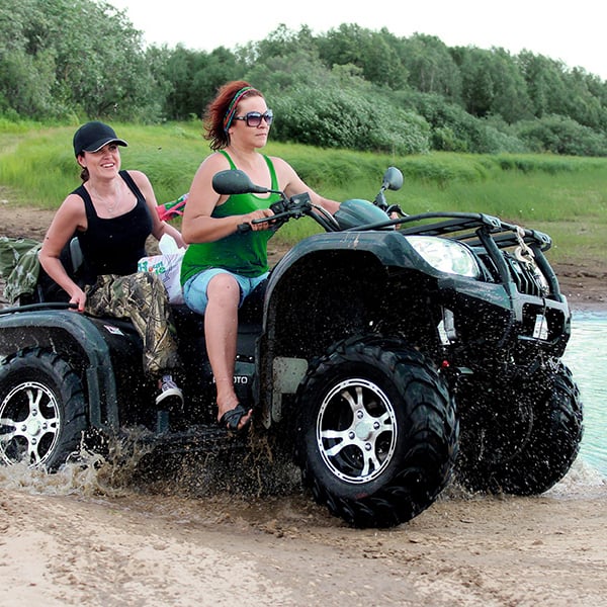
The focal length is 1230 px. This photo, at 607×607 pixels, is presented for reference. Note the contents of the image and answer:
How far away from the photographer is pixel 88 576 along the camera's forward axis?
395cm

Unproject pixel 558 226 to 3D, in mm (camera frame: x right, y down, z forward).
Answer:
(4268, -1293, 20609)

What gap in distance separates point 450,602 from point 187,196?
2.52m

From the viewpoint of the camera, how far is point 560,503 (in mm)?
6043

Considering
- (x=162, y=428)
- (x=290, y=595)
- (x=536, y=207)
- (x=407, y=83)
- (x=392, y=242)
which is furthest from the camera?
(x=407, y=83)

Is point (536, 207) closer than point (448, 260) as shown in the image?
No

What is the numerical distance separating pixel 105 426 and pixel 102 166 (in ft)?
4.26

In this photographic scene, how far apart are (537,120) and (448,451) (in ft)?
136

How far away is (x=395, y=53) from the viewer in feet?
148

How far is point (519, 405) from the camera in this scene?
217 inches

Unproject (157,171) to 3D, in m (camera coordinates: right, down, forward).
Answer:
(-2.35, -2.12, 19.83)

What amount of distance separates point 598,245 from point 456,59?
105ft

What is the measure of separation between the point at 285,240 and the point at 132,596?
39.2 feet

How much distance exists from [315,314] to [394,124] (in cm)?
2506

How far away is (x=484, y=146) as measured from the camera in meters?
35.8

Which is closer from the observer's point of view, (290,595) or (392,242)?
(290,595)

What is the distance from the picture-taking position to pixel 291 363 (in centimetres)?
526

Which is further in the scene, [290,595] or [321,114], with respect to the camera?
[321,114]

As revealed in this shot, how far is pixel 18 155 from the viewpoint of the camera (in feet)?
72.9

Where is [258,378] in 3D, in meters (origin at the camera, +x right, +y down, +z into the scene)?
(-0.19, 0.32, 5.23)

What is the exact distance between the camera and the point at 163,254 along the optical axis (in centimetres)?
618

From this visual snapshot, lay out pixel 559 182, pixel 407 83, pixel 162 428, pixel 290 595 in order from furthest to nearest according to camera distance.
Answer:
pixel 407 83, pixel 559 182, pixel 162 428, pixel 290 595

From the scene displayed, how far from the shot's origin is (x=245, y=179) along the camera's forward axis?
16.2 ft
